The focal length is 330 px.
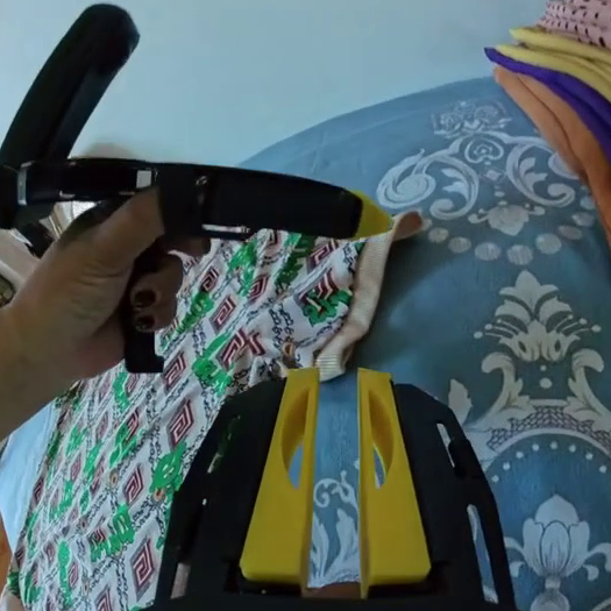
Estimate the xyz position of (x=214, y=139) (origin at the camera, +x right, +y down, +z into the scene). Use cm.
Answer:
(-28.4, -52.6, 96.5)

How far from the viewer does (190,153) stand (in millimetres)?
1032

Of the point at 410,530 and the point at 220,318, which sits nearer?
the point at 410,530

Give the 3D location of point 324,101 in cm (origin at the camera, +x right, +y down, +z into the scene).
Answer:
(3.7, -53.0, 78.2)

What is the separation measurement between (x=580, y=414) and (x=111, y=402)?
2.288 ft

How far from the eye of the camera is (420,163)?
0.456m

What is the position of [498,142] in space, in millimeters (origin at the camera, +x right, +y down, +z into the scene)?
(266, -251, 403)

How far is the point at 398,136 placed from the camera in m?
0.550

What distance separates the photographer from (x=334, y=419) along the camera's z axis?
26.4cm

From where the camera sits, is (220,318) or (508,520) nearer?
(508,520)

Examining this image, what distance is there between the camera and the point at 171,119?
94.1 centimetres

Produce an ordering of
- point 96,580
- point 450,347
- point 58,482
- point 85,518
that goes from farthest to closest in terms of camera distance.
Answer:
point 58,482 → point 85,518 → point 96,580 → point 450,347

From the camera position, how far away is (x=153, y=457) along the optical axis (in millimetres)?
372

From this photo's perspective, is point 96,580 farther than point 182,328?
No

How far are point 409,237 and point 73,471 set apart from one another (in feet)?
2.362

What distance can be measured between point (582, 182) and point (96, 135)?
1.421 m

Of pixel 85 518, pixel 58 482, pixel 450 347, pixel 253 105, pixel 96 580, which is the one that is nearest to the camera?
pixel 450 347

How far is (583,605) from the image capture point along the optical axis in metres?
0.085

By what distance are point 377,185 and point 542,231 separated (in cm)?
25.9

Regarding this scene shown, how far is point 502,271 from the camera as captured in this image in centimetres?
26.8

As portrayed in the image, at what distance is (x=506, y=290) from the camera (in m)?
0.252

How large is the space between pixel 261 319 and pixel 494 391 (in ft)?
0.874

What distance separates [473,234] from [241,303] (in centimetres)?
31.8
